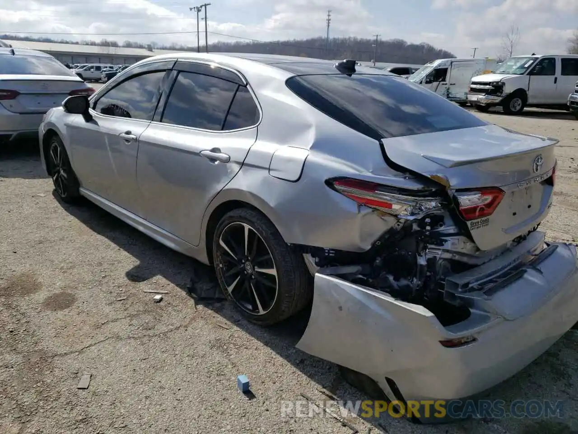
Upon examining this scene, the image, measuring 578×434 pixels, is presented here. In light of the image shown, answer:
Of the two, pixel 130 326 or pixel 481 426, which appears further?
pixel 130 326

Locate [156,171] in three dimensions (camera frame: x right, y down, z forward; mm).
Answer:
(-955, -332, 3279)

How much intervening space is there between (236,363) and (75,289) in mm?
1496

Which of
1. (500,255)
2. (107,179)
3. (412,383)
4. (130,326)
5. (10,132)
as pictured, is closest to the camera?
(412,383)

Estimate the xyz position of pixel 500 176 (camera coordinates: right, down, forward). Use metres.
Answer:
(1.02, -0.19, 2.18)

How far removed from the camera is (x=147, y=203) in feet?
11.5

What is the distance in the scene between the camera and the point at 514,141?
255 centimetres

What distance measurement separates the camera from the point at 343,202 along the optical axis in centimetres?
216

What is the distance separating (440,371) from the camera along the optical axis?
195 cm

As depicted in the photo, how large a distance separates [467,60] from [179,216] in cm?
2158

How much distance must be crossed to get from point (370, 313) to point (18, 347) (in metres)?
2.08

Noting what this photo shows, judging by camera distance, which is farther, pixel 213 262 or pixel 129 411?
pixel 213 262

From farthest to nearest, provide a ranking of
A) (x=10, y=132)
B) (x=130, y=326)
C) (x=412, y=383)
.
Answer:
1. (x=10, y=132)
2. (x=130, y=326)
3. (x=412, y=383)

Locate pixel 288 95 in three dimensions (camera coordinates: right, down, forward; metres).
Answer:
(0.00, -0.72, 2.68)

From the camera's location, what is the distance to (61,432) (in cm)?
209

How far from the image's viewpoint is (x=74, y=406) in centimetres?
224

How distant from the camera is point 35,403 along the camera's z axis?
2256 millimetres

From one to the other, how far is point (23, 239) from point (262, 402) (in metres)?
3.06

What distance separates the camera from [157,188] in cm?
332

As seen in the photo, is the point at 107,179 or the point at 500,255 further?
the point at 107,179

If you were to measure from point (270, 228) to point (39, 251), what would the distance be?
8.21ft

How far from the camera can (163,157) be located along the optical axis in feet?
10.5

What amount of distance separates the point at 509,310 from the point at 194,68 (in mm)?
2591
